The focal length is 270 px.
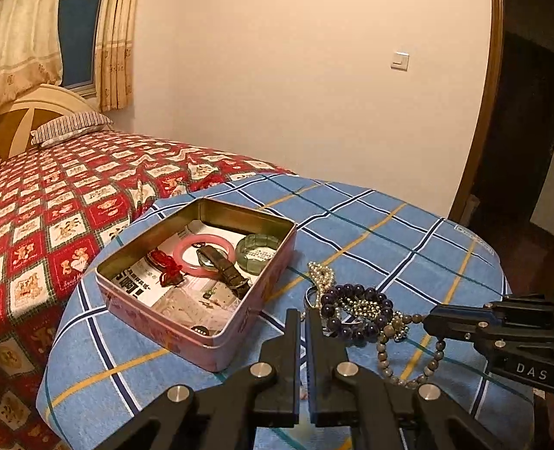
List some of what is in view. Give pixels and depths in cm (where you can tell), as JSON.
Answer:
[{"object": "blue checked cloth", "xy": [405, 227], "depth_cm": 41.6}, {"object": "pink bangle", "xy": [183, 248]}, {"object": "brown-strapped watch", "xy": [227, 270], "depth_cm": 27.1}, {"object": "red patterned quilt", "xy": [58, 209]}, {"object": "pearl strand", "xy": [322, 275]}, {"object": "pink open tin", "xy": [209, 347], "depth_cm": 17.1}]

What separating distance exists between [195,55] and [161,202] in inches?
78.24

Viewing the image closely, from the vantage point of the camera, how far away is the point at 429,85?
99.4 cm

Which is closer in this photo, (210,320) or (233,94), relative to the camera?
(210,320)

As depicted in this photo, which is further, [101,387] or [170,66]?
[170,66]

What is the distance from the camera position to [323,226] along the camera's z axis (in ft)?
1.322

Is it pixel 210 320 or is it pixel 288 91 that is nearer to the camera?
pixel 210 320

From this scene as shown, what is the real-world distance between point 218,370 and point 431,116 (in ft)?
4.378

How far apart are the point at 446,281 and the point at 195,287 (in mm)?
317

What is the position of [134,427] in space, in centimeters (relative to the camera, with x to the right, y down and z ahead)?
(-3.9, 5.1, 4.7)

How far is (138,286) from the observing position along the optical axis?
0.254 metres

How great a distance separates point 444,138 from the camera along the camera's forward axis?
1.052 metres

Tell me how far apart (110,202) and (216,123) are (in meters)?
1.641

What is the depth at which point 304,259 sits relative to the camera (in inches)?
13.21

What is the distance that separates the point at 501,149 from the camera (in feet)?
4.068

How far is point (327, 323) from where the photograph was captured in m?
0.226

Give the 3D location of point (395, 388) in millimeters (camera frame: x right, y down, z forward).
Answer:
(35, 49, 63)

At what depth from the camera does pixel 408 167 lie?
1221 millimetres
